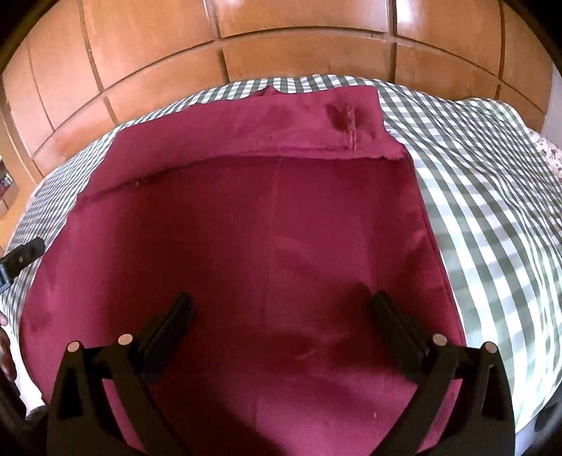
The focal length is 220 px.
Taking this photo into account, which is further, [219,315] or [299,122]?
[299,122]

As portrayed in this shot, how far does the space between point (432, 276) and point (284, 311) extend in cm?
8.9

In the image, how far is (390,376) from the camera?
80mm

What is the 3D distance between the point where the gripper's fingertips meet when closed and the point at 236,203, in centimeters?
7.2

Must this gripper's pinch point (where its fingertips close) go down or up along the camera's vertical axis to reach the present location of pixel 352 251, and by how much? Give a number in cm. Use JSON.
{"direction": "up", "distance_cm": 2.7}

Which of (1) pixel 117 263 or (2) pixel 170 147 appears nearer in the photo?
(1) pixel 117 263

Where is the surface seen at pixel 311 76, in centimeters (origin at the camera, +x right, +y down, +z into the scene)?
(6.9, -33.8, 36.7)

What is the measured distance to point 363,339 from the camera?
0.095m

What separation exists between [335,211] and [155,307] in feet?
0.441

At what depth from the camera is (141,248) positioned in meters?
0.146

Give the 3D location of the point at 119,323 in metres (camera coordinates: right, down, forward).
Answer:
(-0.113, 0.062, 0.112)

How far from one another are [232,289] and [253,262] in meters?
0.020

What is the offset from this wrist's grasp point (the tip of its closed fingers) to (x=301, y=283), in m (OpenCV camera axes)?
(0.011, -0.010, -0.013)

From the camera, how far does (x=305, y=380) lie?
0.282ft

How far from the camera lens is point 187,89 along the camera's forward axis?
423 mm

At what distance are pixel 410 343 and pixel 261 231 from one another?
10.5 centimetres

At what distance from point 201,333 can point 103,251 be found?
0.444 ft

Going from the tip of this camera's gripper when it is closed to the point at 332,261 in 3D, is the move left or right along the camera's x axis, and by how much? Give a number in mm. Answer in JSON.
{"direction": "right", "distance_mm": 30}

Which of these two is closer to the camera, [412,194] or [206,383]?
[206,383]

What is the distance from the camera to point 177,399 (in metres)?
0.081

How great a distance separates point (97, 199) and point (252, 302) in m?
0.255

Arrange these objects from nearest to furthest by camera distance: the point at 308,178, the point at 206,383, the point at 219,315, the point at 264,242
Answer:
the point at 206,383 < the point at 219,315 < the point at 264,242 < the point at 308,178

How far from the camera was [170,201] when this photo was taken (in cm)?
16.7

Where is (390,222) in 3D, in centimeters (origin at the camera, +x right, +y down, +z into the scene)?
(7.4, -0.8, 13.0)

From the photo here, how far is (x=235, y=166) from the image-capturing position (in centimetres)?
17.6

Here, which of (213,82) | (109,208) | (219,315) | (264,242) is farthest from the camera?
(213,82)

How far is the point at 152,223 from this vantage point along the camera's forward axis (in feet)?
0.519
